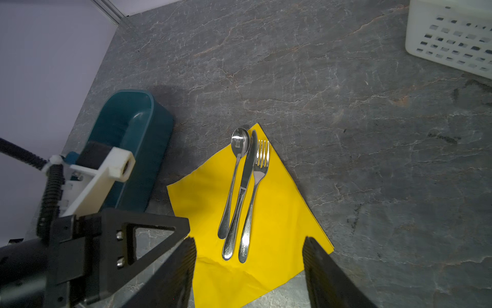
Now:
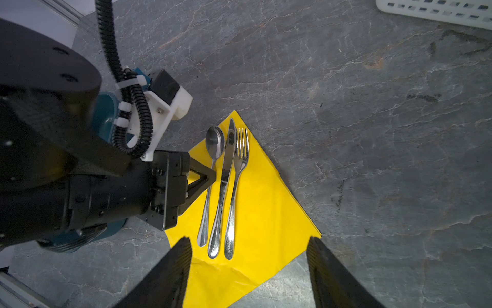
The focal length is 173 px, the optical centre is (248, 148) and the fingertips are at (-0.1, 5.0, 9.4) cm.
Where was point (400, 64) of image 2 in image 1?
[423, 104]
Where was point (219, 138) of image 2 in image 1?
[245, 138]
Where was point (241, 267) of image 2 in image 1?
[253, 272]
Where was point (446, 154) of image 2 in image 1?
[462, 194]
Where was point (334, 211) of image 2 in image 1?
[348, 232]
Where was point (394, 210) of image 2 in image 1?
[407, 239]
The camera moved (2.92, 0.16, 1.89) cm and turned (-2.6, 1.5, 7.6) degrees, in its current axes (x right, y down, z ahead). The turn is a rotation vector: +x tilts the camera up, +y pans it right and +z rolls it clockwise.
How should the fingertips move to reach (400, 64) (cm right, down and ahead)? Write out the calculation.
Match in image 1: (423, 104)
Lens distortion: small, but non-square pixels can throw off triangulation
Estimated depth ≈ 20.3 cm
Right of the camera ≈ 17.8 cm
Down from the camera ≈ -9.1 cm
Offset = (right, down, depth) - fingertips = (17.8, -9.1, 20.3) - (-0.1, 5.0, 9.4) = (17.9, -14.1, 10.9) cm
Between the fingers? no
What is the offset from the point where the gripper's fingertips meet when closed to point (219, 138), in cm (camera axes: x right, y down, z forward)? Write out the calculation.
Match in image 1: (245, 138)
Lens distortion: small
Without the rotation = (245, 138) rotated by (2.6, -1.5, -7.6) degrees = (239, 131)
Disparity in x = 239 - 219 = 20 px
Pixels from centre = 239 - 248 = -9 px
Depth = (focal length × move right - pixels from centre × move ahead) / disparity = (173 × 2.92 - (-9) × 1.89) / 20 = (505.16 - (-17.01)) / 20 = 522.17 / 20 = 26.1 cm
Right of the camera = (x - centre x) × depth / focal length = (219 - 248) × 26.1 / 173 = -4.4 cm
Down from the camera = (y - centre y) × depth / focal length = (138 - 148) × 26.1 / 173 = -1.5 cm
Offset = (right, down, depth) - fingertips = (-4.4, -1.5, 26.1) - (-0.1, 5.0, 9.4) = (-4.3, -6.5, 16.7) cm
Between the fingers? no
